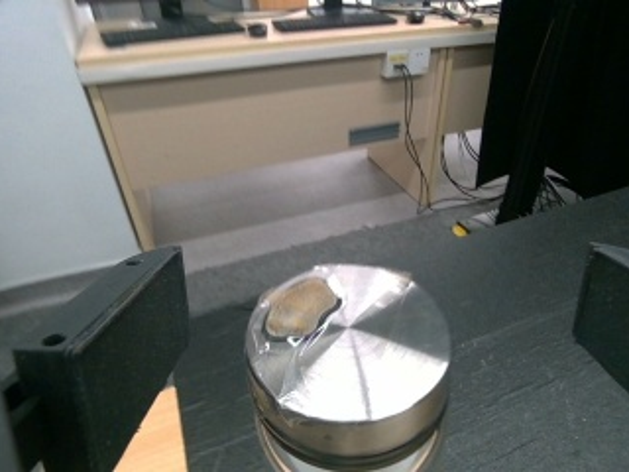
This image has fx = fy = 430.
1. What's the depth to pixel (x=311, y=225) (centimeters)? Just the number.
203.9
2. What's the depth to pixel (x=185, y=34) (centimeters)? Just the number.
157.6
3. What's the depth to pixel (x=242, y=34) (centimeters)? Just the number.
159.6
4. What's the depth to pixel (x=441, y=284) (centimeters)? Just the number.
31.7
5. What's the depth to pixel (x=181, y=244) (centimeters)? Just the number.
195.1
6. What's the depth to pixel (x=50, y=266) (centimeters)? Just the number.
164.4
